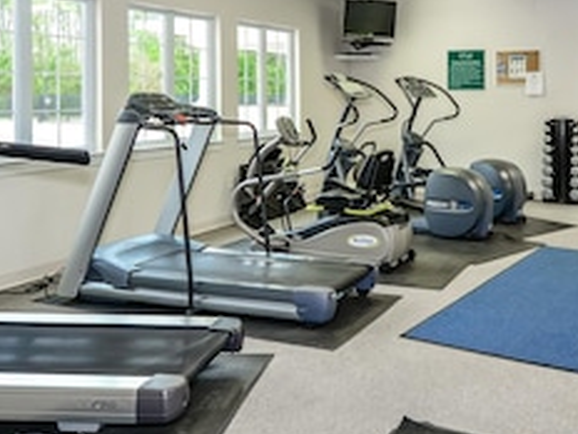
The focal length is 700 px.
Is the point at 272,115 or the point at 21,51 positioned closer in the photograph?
the point at 21,51

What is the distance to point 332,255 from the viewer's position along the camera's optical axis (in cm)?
512

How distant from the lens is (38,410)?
2937 mm

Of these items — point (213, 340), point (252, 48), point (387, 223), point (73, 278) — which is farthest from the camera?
point (252, 48)

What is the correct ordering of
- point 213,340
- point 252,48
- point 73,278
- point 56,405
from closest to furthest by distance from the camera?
point 56,405, point 213,340, point 73,278, point 252,48

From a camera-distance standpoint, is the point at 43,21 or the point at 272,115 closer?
the point at 43,21

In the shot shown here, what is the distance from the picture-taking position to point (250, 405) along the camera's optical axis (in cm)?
325

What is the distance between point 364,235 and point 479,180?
1.46 meters

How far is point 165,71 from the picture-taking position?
6.36 metres

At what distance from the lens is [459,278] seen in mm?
5125

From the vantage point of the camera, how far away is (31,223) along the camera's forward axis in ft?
17.3

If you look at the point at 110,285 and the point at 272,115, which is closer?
the point at 110,285

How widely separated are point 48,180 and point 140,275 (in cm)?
124

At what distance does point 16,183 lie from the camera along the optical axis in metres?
5.12

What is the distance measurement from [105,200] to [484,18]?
5.54 meters

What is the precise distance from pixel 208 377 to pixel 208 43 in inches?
162

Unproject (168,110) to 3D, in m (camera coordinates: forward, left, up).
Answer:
(4.37, 0.72, 0.67)

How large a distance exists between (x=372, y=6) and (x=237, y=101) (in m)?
2.30

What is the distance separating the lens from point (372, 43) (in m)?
8.61

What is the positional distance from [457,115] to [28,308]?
5.59 m

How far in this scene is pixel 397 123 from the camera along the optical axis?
29.6 ft

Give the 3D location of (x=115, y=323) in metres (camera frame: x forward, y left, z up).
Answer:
(3.72, 0.83, -0.50)

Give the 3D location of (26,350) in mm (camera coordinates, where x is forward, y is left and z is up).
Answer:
(3390, 1135, -561)
